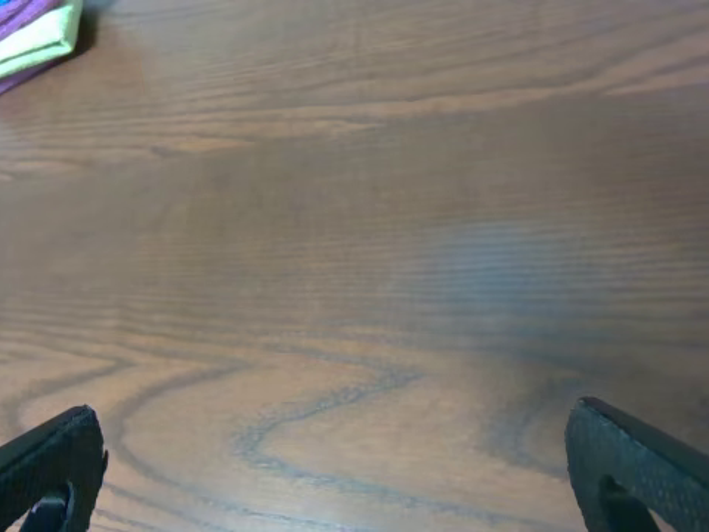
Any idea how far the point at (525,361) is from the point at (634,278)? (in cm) They're about 7.1 centimetres apart.
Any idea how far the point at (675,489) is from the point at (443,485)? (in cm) They're about 18.4 centimetres apart.
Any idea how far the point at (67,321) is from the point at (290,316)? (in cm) They're about 18.2 centimetres apart.
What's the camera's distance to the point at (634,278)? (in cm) About 25.5 centimetres.
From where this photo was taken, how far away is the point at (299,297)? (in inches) About 11.9 inches.
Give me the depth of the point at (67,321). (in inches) It's about 13.6 inches away.
